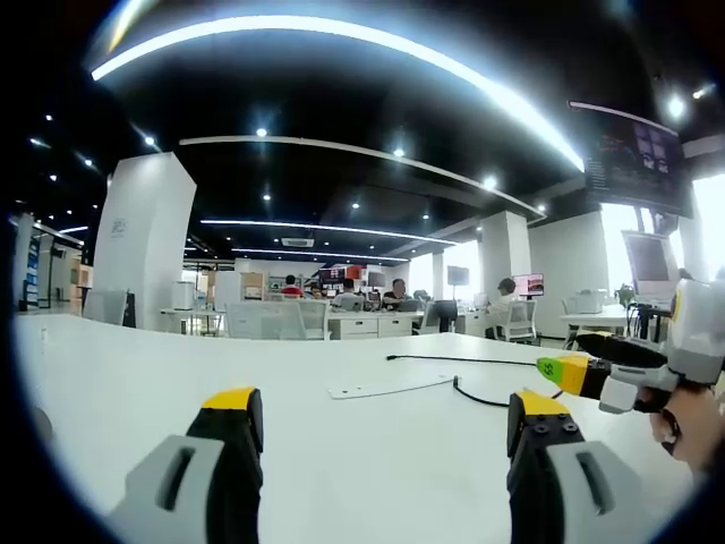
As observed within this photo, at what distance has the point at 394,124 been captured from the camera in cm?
236.9

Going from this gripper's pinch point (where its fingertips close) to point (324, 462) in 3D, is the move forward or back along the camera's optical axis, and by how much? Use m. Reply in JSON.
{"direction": "forward", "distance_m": 0.084}

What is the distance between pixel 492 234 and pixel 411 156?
243.5 cm

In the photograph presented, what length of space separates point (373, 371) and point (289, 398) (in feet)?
0.843

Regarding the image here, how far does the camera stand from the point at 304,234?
5639mm

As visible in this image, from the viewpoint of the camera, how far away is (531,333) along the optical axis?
280.0cm

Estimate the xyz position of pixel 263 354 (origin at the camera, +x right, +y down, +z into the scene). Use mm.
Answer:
(-382, 247, 687)

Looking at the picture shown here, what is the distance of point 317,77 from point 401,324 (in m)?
2.764

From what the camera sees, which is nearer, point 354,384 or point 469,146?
point 354,384

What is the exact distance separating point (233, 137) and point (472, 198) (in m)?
4.002

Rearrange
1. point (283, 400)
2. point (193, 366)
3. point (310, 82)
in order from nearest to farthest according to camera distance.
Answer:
point (283, 400) → point (193, 366) → point (310, 82)

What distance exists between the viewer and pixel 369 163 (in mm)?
3176

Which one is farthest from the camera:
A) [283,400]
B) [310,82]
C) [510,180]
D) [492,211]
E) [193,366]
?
[492,211]

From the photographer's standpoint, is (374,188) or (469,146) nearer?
(469,146)

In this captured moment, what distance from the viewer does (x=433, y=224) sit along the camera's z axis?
5.605 meters

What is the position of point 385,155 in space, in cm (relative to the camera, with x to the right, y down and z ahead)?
(6.8, -150.7, 267.0)

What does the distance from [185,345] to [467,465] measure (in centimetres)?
92.0

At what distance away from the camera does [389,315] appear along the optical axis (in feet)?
8.691

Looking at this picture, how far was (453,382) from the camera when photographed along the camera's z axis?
455 mm

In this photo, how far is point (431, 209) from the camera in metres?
4.725

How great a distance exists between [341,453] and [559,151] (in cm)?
379.7

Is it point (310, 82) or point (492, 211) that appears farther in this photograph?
point (492, 211)

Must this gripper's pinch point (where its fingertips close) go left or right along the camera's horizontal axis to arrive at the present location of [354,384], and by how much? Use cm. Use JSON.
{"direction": "left", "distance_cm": 5.4}

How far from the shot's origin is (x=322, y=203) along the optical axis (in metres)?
4.453

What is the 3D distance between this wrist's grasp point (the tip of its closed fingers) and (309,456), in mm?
204

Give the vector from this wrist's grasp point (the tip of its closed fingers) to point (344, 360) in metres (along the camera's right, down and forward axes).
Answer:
(-0.102, 0.195, 0.553)

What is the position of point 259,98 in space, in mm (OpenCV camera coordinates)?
(-1270, -1905, 1741)
